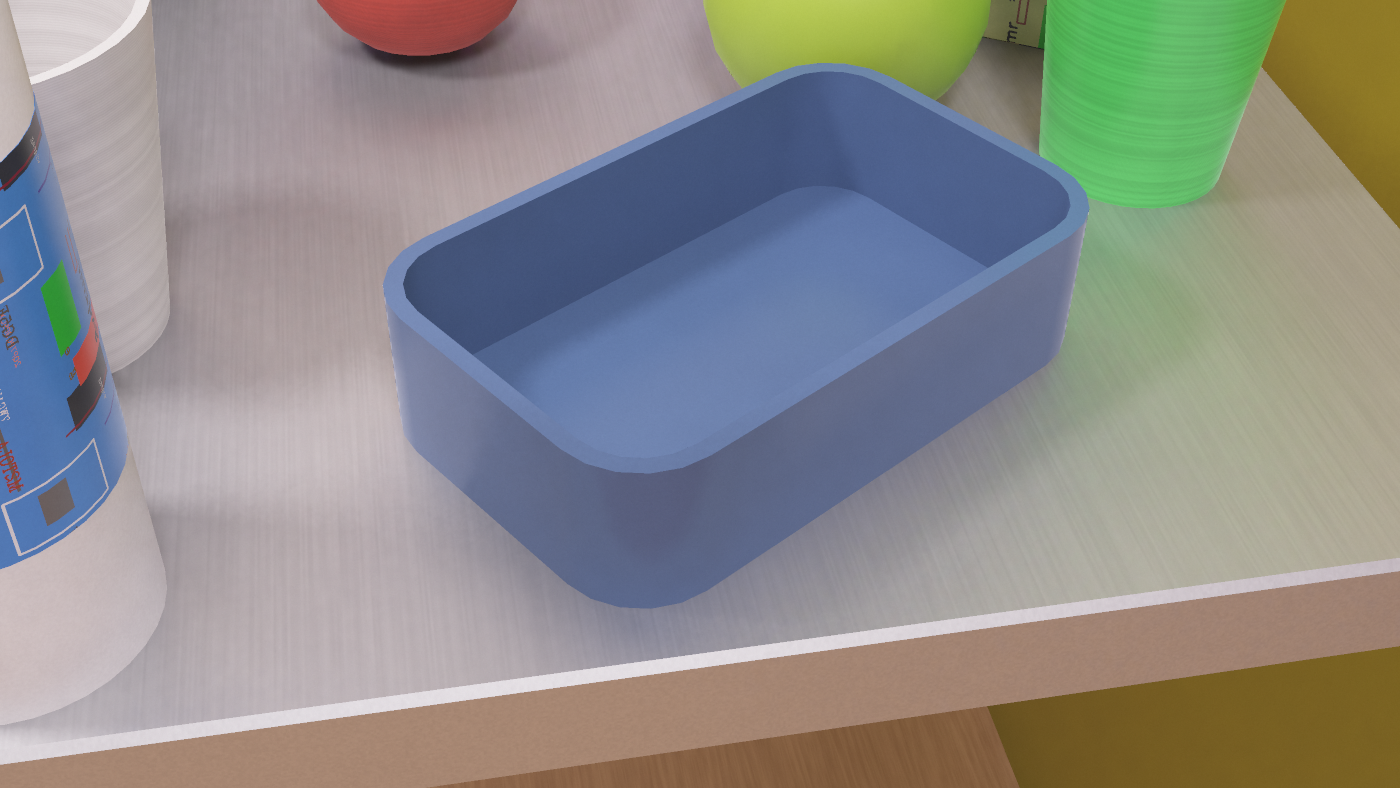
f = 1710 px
### Need the tray's length.
Looks like 6.4 inches.

